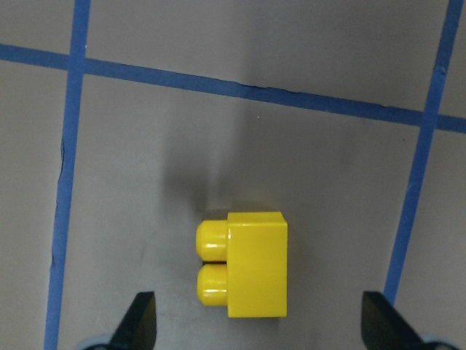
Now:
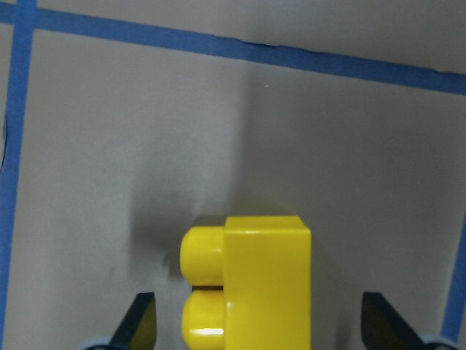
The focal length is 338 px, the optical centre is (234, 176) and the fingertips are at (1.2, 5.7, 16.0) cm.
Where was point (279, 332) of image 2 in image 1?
[266, 292]
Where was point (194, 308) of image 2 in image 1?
[205, 276]
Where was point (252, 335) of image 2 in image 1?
[246, 294]
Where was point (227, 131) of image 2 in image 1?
[229, 150]
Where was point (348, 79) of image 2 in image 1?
[318, 112]
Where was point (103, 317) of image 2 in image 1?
[136, 286]
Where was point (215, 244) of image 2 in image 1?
[220, 232]
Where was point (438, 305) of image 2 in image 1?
[382, 274]
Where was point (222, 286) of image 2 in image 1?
[225, 261]
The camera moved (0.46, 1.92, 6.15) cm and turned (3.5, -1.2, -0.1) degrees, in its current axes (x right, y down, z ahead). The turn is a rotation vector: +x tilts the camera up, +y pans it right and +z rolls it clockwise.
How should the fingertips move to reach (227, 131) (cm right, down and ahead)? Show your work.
Same point in image 1: (229, 150)
Lens distortion: small
With the camera's turn undone = (229, 150) rotated by (-3.5, 1.2, 0.1) degrees = (236, 171)
Shift in y = 171 - 131 = 40 px
Pixels from centre = 171 - 176 = -5 px
Depth = (focal length × move down - pixels from centre × move ahead) / shift = (338 × 1.92 - (-5) × 6.15) / 40 = (648.96 - (-30.75)) / 40 = 679.71 / 40 = 17.0 cm
Right of the camera = (x - centre x) × depth / focal length = (227 - 234) × 17.0 / 338 = -0.4 cm
Down from the camera = (y - centre y) × depth / focal length = (131 - 176) × 17.0 / 338 = -2.3 cm
Offset = (right, down, depth) - fingertips = (-0.4, -2.3, 17.0) - (1.2, 5.7, 16.0) = (-1.6, -8.0, 1.0) cm
Would closing now pinch that exact spot? no
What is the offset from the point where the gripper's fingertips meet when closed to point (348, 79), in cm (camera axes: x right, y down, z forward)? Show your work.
Same point in image 1: (318, 112)
Lens distortion: small
With the camera's turn undone = (318, 112) rotated by (-3.5, 1.2, 0.1) degrees = (325, 133)
Shift in y = 133 - 79 = 54 px
Pixels from centre = 133 - 176 = -43 px
Depth = (focal length × move down - pixels from centre × move ahead) / shift = (338 × 1.92 - (-43) × 6.15) / 54 = (648.96 - (-264.45)) / 54 = 913.41 / 54 = 16.9 cm
Right of the camera = (x - centre x) × depth / focal length = (348 - 234) × 16.9 / 338 = 5.7 cm
Down from the camera = (y - centre y) × depth / focal length = (79 - 176) × 16.9 / 338 = -4.8 cm
Offset = (right, down, depth) - fingertips = (5.7, -4.8, 16.9) - (1.2, 5.7, 16.0) = (4.5, -10.5, 0.9) cm
Would closing now pinch that exact spot? no
